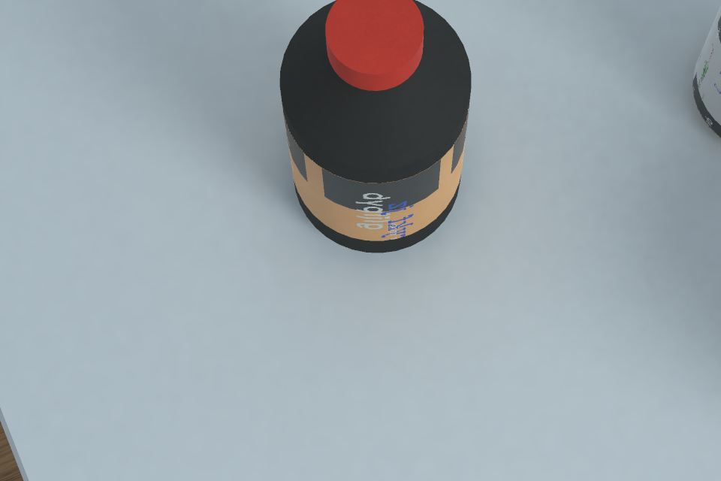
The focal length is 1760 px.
1. what depth is the point at (420,227) at
Report lengths in centimeters. Roughly is fine.
63 centimetres.
2. what depth is the bottle seen at (375,121) at
Report lengths in centimeters. Roughly is fine.
55 centimetres.
3. what depth is the point at (459,110) at
Report lengths in centimeters. Roughly is fine.
57 centimetres.
4. what depth is the point at (342,148) at
Report lengths in centimeters. Roughly is fine.
56 centimetres.
5. what depth is the point at (668,238) at
Report lengths in centimeters. Roughly is fine.
65 centimetres.
6. what depth is the point at (645,124) at
Report lengths in centimeters. Roughly is fine.
66 centimetres.
7. How far off is the point at (380,419) from whoever took this picture in centimeters? Roughly is fine.
63 centimetres.
